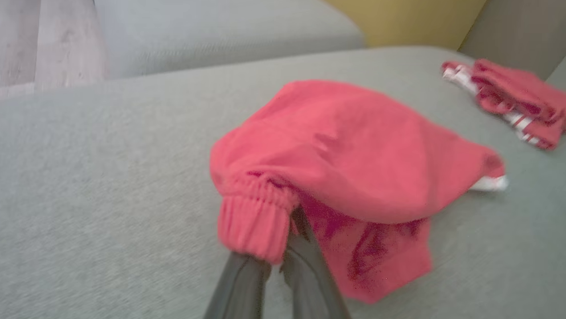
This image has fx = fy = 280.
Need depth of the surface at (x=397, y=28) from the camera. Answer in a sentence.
The surface at (x=397, y=28) sits about 71.0 cm away.
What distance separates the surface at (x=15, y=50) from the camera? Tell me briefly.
102.3 cm or so.
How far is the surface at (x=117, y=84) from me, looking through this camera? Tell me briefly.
32.1 cm, roughly.
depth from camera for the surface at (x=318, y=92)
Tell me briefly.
Maybe 23.5 cm.
